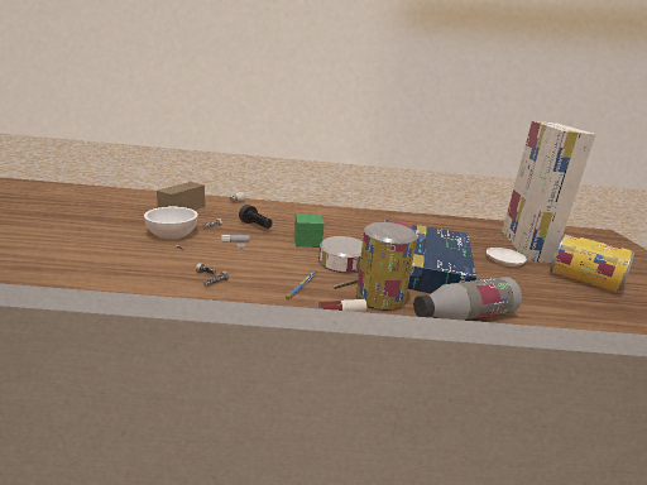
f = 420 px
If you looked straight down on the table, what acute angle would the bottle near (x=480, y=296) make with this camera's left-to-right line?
about 21°
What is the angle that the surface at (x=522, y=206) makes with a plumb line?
about 0°
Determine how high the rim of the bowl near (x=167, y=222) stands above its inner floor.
about 3.5 cm
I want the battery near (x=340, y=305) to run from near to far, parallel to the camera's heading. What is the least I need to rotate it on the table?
about 73°
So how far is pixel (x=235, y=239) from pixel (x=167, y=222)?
about 12.1 cm
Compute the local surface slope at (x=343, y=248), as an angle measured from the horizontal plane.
about 1°
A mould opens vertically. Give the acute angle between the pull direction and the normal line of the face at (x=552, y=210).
about 90°
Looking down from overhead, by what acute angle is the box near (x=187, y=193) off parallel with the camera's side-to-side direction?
about 62°
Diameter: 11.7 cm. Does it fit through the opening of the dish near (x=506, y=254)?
no
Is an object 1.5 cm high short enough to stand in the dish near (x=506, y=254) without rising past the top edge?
no
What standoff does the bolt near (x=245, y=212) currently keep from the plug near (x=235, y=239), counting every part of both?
about 4.5 cm
